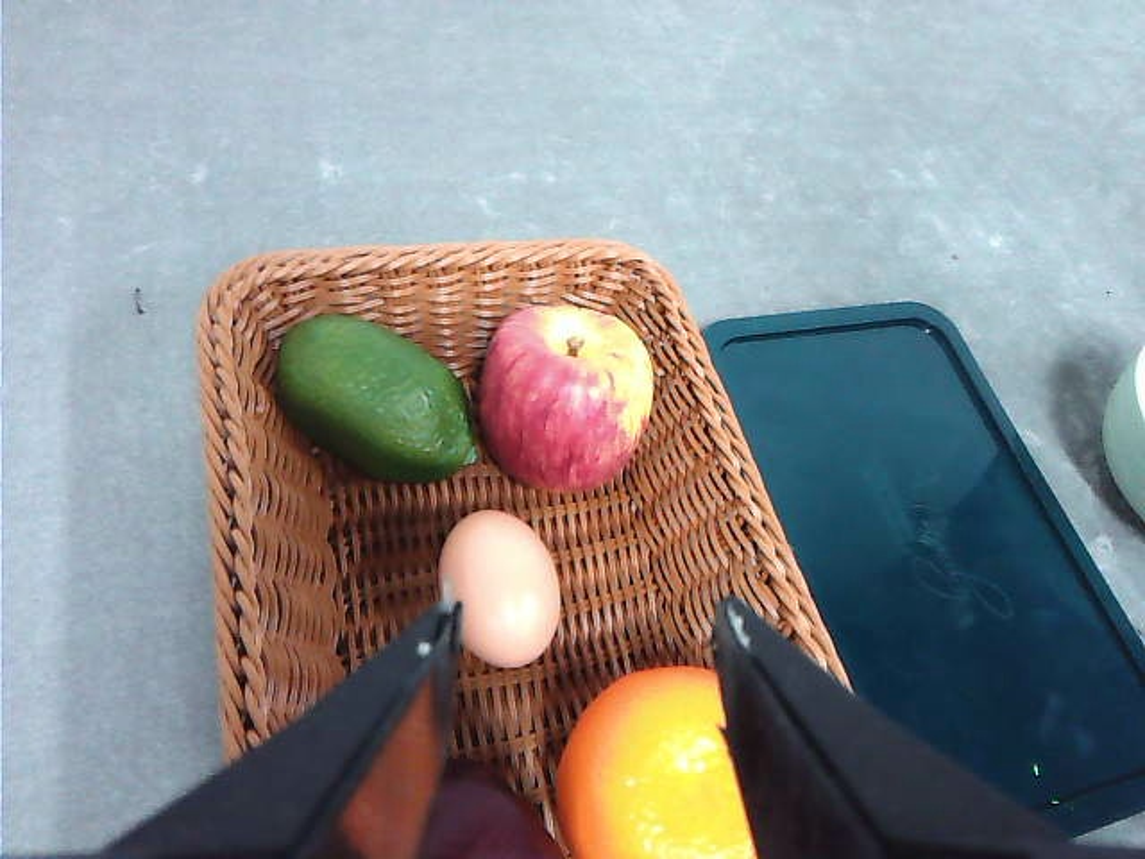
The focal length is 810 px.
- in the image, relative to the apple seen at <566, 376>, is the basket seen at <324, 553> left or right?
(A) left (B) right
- A
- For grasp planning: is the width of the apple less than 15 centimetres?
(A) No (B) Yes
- B
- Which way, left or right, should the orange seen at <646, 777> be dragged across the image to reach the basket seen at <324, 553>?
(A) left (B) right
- A
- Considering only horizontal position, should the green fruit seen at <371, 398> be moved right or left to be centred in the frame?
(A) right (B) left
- A
